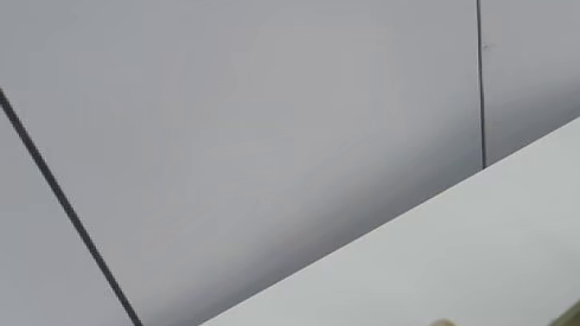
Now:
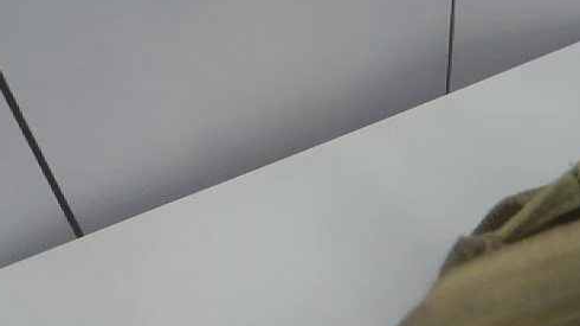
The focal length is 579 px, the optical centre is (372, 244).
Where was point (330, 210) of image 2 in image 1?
[375, 307]
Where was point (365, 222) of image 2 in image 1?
[410, 317]
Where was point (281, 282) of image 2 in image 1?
out of view
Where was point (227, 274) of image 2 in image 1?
out of view
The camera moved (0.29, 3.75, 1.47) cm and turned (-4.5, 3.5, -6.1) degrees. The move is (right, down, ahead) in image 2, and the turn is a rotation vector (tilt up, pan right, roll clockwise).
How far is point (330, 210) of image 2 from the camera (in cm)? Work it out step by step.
Same point in image 1: (375, 307)
Lens distortion: small
With the camera's turn undone = (375, 307) rotated by (4.5, -3.5, 6.1) degrees = (335, 260)
Parallax in y = 260 − 210 = 50 px
Pixels from centre = 260 − 244 = 16 px
Depth = (focal length × move down − pixels from centre × move ahead) / parallax = (579 × 3.75 − 16 × 1.47) / 50 = (2171.25 − 23.52) / 50 = 2147.73 / 50 = 43.0 cm
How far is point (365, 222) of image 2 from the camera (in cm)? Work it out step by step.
Same point in image 1: (410, 317)
Lens distortion: small
With the camera's turn undone = (410, 317) rotated by (4.5, -3.5, 6.1) degrees = (369, 273)
Parallax in y = 273 − 222 = 51 px
Pixels from centre = 273 − 244 = 29 px
Depth = (focal length × move down − pixels from centre × move ahead) / parallax = (579 × 3.75 − 29 × 1.47) / 51 = (2171.25 − 42.63) / 51 = 2128.62 / 51 = 41.7 cm
